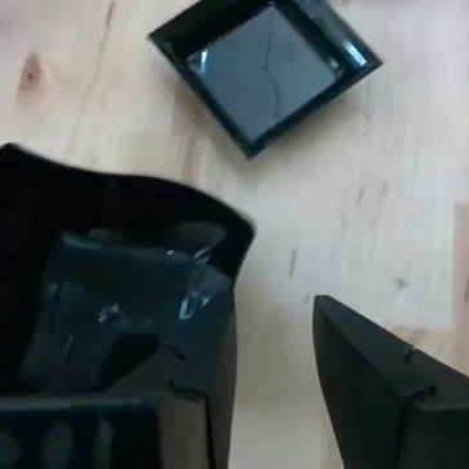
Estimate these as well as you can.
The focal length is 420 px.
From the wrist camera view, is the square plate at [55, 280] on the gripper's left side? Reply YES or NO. YES.
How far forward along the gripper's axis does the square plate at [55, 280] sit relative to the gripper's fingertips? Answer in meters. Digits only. 0.030
